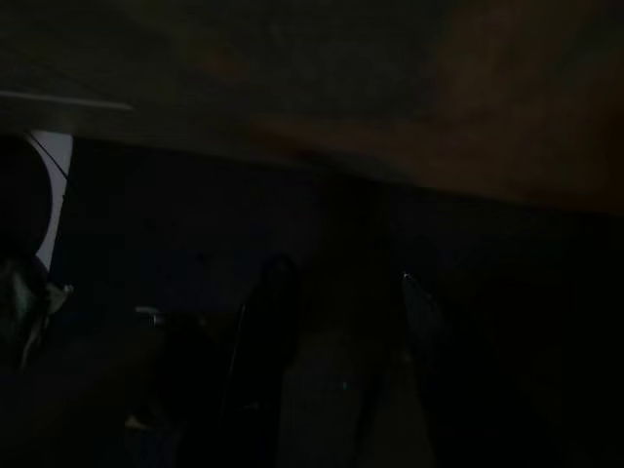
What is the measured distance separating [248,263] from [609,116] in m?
0.593

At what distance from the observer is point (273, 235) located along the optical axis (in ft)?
2.313

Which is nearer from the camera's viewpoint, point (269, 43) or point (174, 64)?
point (269, 43)

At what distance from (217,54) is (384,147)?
0.205 metres

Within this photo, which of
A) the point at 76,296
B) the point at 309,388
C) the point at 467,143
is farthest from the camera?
the point at 76,296

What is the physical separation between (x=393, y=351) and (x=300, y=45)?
561 millimetres

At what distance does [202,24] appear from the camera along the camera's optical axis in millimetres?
191

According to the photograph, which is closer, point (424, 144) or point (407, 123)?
point (407, 123)

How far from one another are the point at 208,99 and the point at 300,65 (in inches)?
5.09

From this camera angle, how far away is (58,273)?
2.787 ft

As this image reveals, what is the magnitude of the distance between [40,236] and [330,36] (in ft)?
3.067

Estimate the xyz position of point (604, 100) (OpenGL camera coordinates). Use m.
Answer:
(0.149, 0.062, -0.198)

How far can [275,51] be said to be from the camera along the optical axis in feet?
0.674

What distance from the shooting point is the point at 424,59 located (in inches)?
7.38

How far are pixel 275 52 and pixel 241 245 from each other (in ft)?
1.789

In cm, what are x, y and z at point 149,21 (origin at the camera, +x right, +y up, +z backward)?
(-8.0, 10.1, -19.6)

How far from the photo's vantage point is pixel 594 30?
0.145m

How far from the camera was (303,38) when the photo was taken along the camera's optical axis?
187 mm

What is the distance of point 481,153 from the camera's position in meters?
0.332

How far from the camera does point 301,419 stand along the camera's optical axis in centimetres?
69.1

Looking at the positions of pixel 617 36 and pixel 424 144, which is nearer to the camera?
pixel 617 36

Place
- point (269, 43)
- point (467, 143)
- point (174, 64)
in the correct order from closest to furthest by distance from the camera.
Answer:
point (269, 43) < point (174, 64) < point (467, 143)

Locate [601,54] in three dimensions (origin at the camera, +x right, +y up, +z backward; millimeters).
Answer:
(117, 69, -159)
